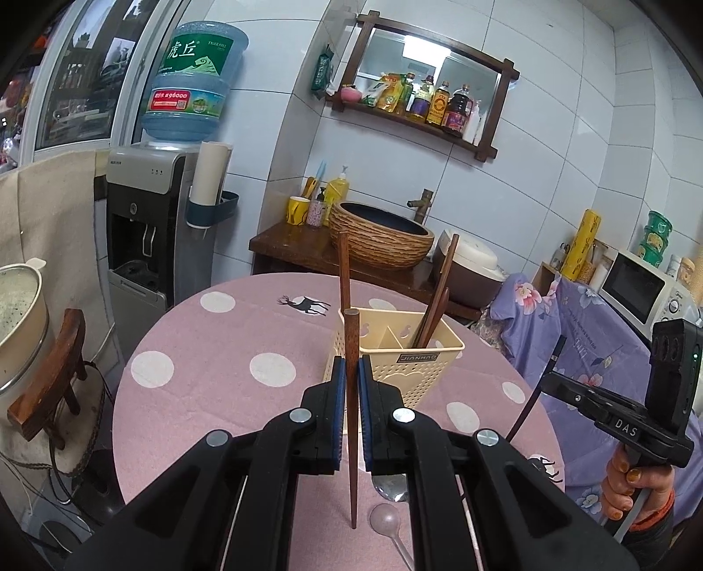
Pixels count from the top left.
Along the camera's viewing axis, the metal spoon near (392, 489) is 24.8 cm out.
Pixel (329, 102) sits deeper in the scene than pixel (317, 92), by 23.2 cm.
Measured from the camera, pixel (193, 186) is 57.6 cm away.
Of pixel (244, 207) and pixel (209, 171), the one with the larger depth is pixel (244, 207).
